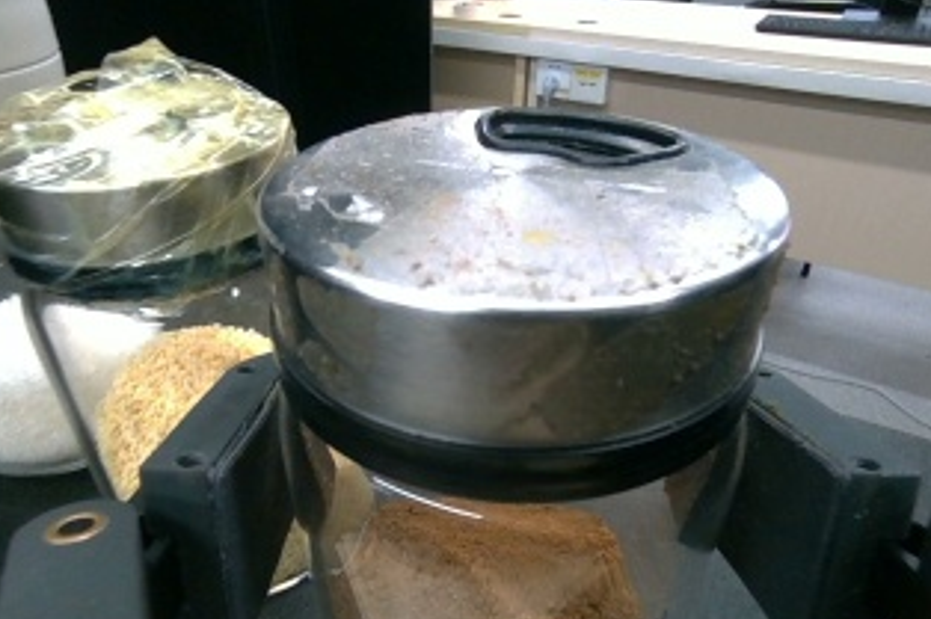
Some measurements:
The estimated width of the foil-wrapped lid seen at x=131, y=152 is 52 millimetres.
The foil-wrapped lid seen at x=131, y=152 appears at a camera distance of 105 millimetres.
